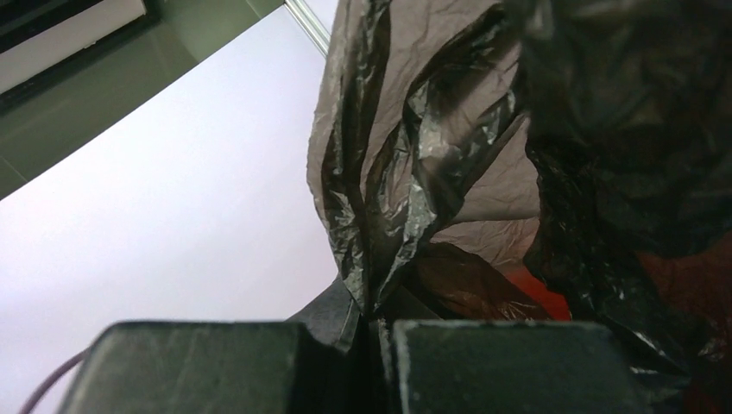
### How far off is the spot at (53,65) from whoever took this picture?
About 191.7cm

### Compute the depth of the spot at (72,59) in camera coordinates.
About 199.4cm

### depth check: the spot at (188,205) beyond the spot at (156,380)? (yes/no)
Yes

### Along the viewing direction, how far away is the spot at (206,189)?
About 72.4cm

